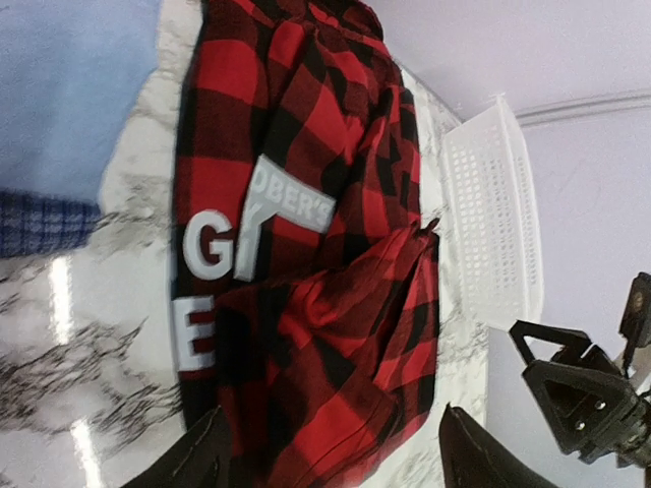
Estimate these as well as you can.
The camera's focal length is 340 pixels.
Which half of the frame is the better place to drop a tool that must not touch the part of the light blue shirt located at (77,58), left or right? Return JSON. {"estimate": "right"}
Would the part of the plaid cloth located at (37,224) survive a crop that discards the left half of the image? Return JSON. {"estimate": "no"}
